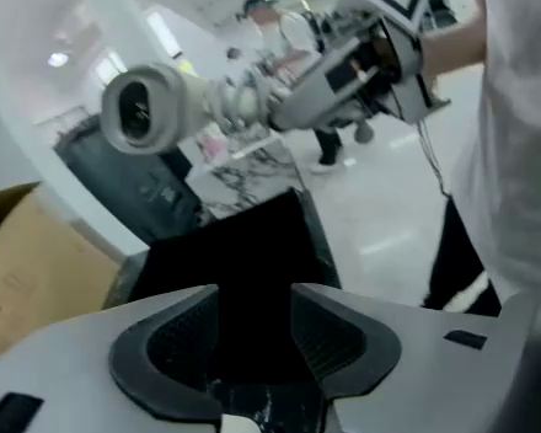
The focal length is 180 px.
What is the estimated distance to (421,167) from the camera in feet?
3.993

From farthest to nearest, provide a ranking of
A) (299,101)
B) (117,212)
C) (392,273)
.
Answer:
1. (392,273)
2. (117,212)
3. (299,101)

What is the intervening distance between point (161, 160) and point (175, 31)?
179.43 inches

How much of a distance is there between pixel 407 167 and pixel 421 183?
200mm

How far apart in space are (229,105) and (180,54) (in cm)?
541.4

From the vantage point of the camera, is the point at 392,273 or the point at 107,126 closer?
the point at 107,126

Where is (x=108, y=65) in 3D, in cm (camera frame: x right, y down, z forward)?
(-409.3, -378.5, 278.8)

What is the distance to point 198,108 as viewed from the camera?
0.130 metres

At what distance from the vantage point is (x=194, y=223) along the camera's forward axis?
3.858 ft

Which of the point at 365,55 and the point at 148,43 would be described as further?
the point at 148,43

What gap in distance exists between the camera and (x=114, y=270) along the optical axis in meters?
0.383

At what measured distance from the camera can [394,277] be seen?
0.890 meters

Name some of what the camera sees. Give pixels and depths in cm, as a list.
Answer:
- dryer (148, 108): 10.2 cm

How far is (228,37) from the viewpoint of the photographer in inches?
131.31

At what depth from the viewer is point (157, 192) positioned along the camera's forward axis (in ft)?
3.127

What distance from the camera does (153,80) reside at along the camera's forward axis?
86 mm

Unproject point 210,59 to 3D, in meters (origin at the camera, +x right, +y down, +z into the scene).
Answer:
(-1.391, -3.810, 3.452)

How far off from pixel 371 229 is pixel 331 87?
117.9 centimetres
